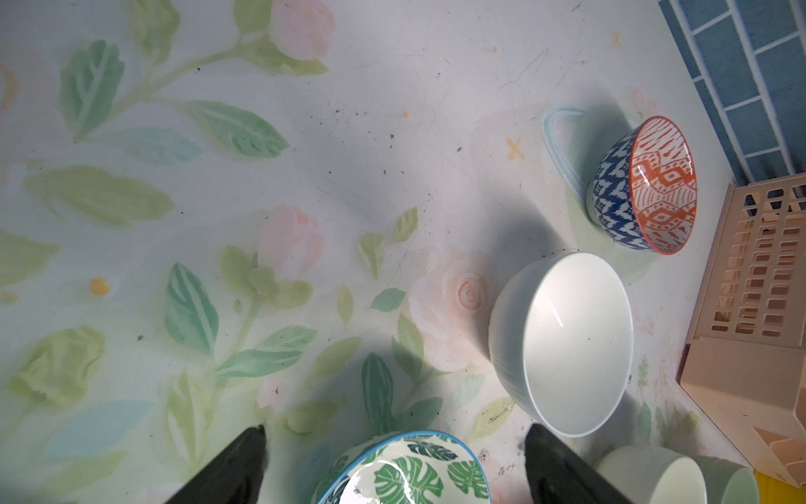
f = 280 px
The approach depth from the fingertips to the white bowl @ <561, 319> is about 142 mm.
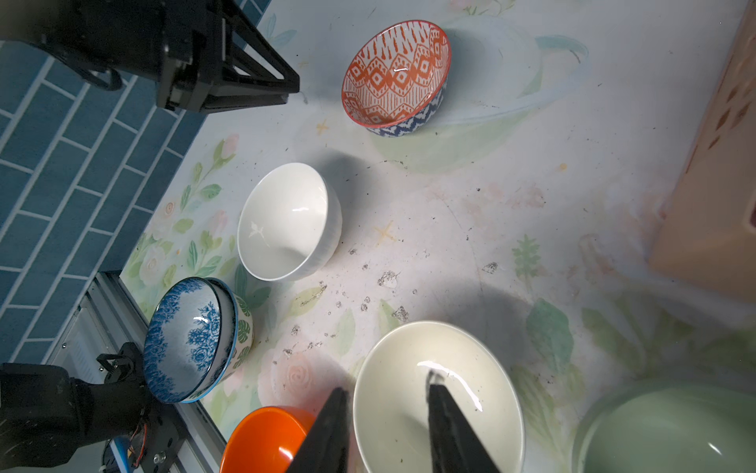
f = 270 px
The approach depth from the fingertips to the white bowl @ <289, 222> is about 233 mm.
